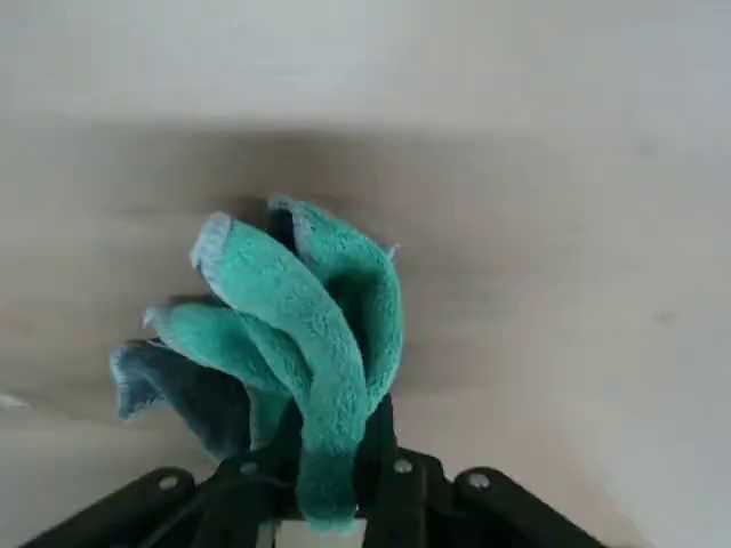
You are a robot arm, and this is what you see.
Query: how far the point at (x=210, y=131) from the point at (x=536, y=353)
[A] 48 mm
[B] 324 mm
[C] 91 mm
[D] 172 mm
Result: [D] 172 mm
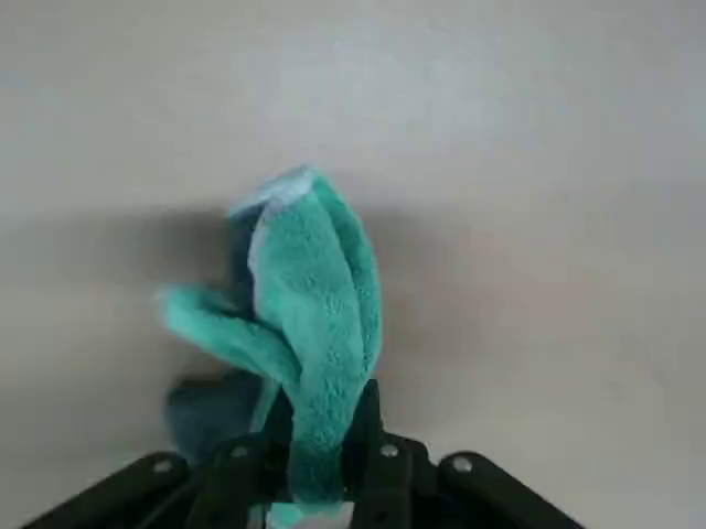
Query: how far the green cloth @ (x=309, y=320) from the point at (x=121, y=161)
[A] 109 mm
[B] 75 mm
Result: [A] 109 mm
